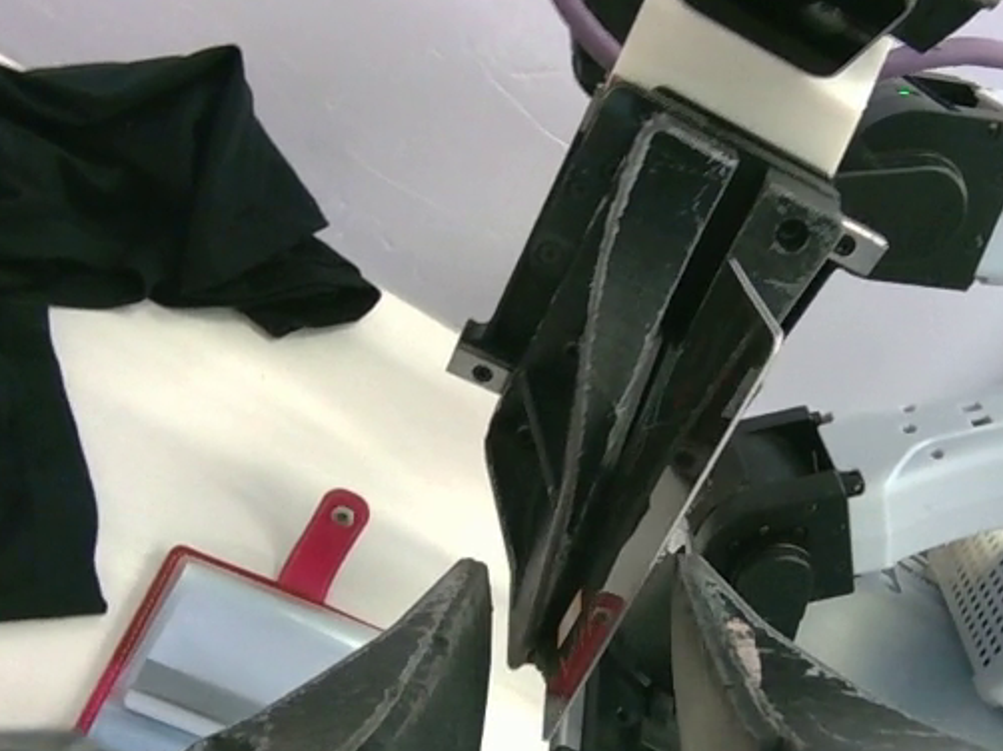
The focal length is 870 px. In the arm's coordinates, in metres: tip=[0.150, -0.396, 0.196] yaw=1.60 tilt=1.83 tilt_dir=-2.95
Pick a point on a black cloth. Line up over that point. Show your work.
Black cloth: pixel (86, 186)
Going straight down, the gripper lands: below the picture
Gap right in the picture: about -0.184 m
Gap up in the picture: about 0.279 m
Picture right, in the arm's axes = (cos(yaw), sin(yaw)) = (cos(1.60), sin(1.60)) = (-0.029, 1.000)
Picture up, in the arm's axes = (-sin(yaw), cos(yaw)) = (-1.000, -0.029)
Move = gap right * picture right + gap up * picture up = -0.184 * (-0.029, 1.000) + 0.279 * (-1.000, -0.029) = (-0.274, -0.192) m
Goal = tip + move = (0.150, -0.396) + (-0.274, -0.192) = (-0.124, -0.588) m
Distance to move = sqrt((-0.274)^2 + (-0.192)^2) = 0.335 m
Lined up before the move (within 0.02 m)? 0.335 >= 0.02, so no
